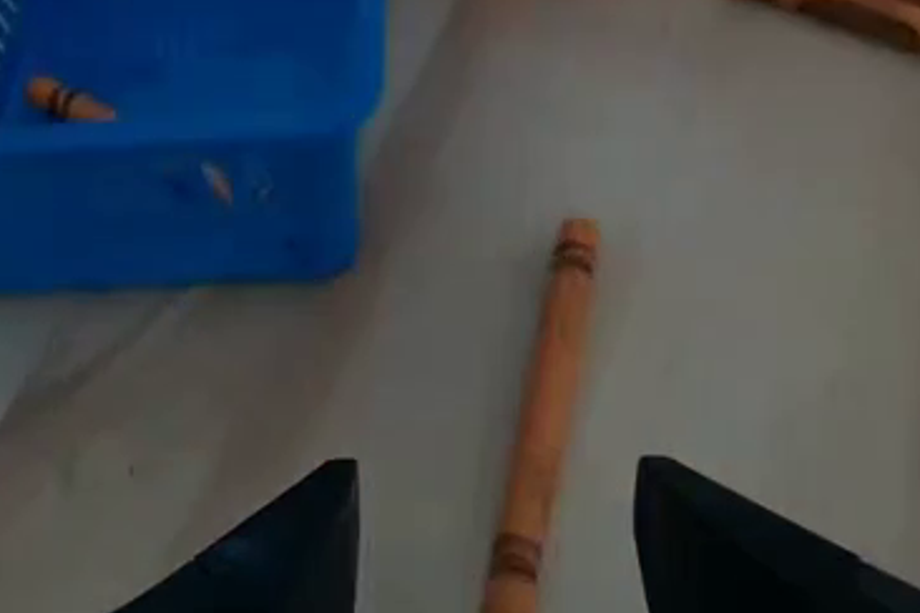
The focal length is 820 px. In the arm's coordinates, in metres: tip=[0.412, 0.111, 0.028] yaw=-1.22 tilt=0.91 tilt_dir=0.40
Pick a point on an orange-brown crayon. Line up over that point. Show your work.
Orange-brown crayon: at (541, 428)
Going straight down, the gripper lands at: (497, 556)
Gap right in the image ≈ 0.008 m
Gap up in the image ≈ 0.023 m
Image right, in the arm's axes = (cos(yaw), sin(yaw)) = (cos(-1.22), sin(-1.22)) = (0.344, -0.939)
Image up, in the arm's axes = (-sin(yaw), cos(yaw)) = (0.939, 0.344)
Move = gap right × image right + gap up × image up = 0.008 × (0.344, -0.939) + 0.023 × (0.939, 0.344) = (0.024, 0.000) m
Target = tip + move = (0.412, 0.111) + (0.024, 0.000) = (0.436, 0.111) m
Length of the move = √(0.024² + 0.000²) = 0.024 m
Already lined up (within 0.02 m)? 0.024 ≥ 0.02, so no
